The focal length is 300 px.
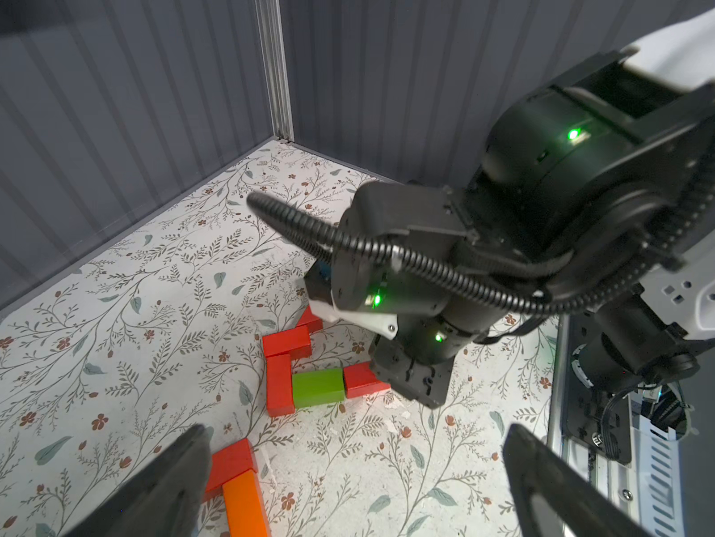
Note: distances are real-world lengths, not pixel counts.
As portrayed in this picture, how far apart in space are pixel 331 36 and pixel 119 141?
0.444 metres

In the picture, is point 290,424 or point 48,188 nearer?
point 290,424

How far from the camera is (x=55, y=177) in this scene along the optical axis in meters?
0.448

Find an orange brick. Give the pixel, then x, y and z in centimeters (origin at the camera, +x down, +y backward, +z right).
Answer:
(246, 507), at (20.8, -27.9, -10.4)

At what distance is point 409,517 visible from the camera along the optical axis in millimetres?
306

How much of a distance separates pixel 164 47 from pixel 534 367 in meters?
0.754

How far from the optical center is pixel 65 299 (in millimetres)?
443

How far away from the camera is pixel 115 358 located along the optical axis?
391 mm

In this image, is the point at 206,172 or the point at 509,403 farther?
the point at 206,172

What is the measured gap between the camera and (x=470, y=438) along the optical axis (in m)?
0.355

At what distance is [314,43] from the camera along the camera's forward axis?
64.7 centimetres

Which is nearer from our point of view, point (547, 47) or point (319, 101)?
point (547, 47)

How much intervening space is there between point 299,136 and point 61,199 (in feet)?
1.738

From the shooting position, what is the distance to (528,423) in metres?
0.369

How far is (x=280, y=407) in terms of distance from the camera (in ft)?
1.116

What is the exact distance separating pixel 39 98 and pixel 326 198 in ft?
1.434

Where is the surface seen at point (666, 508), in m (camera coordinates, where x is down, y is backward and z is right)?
(0.238, -0.320, 0.328)

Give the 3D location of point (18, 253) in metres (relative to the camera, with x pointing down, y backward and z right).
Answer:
(-0.022, -0.443, -0.506)
